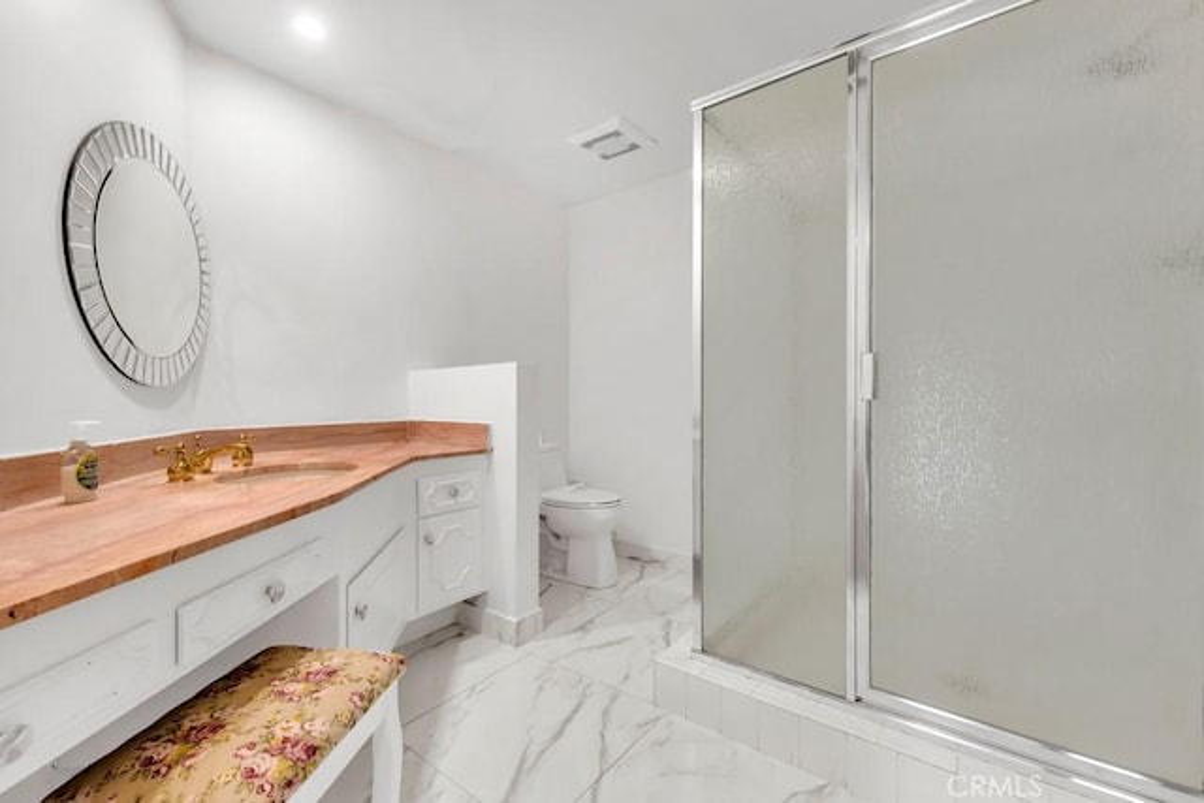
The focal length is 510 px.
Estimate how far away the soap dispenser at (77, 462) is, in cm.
111.1
